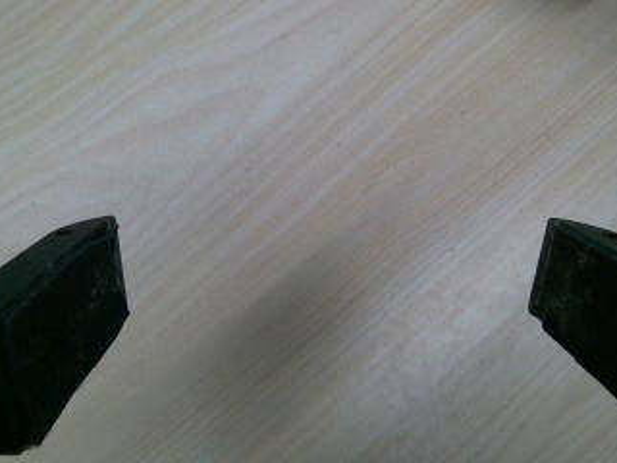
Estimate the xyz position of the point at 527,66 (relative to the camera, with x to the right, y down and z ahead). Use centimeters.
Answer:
(9.6, -7.2, 18.4)

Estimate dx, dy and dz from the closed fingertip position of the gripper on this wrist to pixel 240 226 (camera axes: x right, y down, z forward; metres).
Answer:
(-0.034, -0.004, 0.053)

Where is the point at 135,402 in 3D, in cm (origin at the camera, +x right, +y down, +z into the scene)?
(-6.4, 6.3, 15.2)

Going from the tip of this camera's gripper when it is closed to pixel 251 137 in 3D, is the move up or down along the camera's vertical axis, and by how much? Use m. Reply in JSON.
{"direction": "up", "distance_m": 0.040}

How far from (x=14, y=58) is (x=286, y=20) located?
11.2 cm

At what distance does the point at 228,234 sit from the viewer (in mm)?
164

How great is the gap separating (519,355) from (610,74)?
13.1 centimetres

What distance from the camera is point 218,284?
6.32 inches

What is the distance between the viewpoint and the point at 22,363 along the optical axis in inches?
2.37

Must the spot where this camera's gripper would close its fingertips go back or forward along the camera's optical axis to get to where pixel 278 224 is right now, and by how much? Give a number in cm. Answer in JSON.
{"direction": "forward", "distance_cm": 5.4}

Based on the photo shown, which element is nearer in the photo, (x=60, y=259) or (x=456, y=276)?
(x=60, y=259)

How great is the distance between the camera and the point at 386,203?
17.1 centimetres

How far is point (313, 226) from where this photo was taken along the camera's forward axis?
6.56 inches

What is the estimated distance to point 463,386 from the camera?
0.163m

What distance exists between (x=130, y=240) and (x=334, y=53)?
4.48 inches

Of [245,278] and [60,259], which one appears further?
[245,278]

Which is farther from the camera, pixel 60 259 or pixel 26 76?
pixel 26 76

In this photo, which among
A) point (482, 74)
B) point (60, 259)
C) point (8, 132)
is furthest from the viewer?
point (482, 74)

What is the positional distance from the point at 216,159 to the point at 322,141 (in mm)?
44

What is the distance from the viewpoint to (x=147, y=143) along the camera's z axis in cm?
16.6

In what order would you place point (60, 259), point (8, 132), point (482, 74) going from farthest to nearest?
point (482, 74), point (8, 132), point (60, 259)

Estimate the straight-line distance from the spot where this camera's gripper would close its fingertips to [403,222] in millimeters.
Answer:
66

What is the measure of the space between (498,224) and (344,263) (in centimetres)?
6.6

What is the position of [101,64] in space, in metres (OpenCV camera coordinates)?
(-0.085, -0.068, 0.169)

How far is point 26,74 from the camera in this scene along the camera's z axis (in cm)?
16.6

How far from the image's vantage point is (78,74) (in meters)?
0.167

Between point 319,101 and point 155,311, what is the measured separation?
10.6 centimetres
